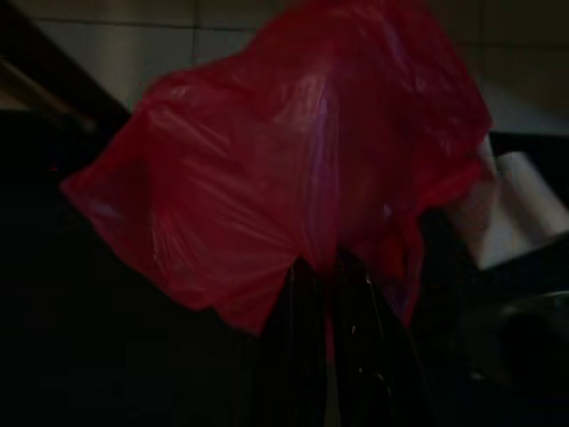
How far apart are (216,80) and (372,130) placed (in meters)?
0.059

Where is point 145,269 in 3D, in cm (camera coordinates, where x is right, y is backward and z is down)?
(-5.9, -14.9, 2.3)

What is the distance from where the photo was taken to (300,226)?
105 mm

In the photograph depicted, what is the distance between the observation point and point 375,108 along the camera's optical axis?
0.120 metres

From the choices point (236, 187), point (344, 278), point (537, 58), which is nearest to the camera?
point (344, 278)

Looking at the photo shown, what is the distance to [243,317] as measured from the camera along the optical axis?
13.4 cm

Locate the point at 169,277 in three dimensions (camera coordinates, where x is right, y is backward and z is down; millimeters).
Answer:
(-48, -144, 25)

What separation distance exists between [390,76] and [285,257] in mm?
73

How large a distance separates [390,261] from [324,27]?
0.278ft

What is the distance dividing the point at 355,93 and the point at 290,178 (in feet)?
0.112

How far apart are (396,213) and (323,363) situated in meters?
0.073

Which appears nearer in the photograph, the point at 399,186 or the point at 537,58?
the point at 399,186

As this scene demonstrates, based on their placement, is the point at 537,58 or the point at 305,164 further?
the point at 537,58

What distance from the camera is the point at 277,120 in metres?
0.110

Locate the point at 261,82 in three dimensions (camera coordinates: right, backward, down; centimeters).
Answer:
(-0.9, -11.8, -4.2)

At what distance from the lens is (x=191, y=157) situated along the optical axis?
13.2 cm

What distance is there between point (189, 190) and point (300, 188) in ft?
0.162

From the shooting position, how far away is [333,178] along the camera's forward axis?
0.100 m

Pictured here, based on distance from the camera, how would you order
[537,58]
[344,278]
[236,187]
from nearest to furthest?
[344,278]
[236,187]
[537,58]

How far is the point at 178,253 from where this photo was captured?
0.141 m

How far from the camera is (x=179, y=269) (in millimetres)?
141

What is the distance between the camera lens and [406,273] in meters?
0.133

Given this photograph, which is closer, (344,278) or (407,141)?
(344,278)
